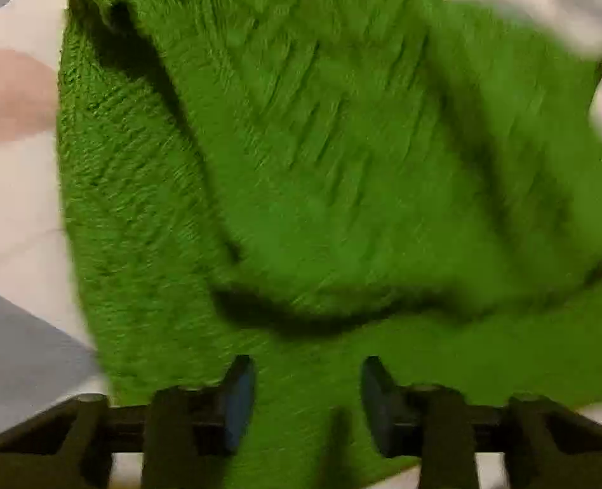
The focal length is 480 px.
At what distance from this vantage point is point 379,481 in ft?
0.562

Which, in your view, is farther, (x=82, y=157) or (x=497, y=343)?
(x=497, y=343)

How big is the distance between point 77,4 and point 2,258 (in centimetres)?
12.9

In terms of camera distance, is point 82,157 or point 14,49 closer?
point 82,157

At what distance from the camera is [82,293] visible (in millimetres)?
173

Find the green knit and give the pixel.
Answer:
(321,152)

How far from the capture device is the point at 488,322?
215 millimetres

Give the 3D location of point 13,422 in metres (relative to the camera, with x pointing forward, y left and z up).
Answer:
(0.145, 0.109, -0.066)

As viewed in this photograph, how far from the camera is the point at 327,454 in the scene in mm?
170

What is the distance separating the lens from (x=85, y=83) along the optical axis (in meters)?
0.195

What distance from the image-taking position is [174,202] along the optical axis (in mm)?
184

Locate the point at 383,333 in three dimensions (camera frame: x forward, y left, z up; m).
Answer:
(0.191, -0.034, -0.037)

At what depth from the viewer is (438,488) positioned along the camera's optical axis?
6.4cm

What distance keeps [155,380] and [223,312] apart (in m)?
0.037

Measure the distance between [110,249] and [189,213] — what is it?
0.116 feet

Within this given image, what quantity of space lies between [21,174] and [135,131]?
6.0 centimetres

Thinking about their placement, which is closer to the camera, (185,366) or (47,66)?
(185,366)

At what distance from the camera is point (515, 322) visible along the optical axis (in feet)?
0.728
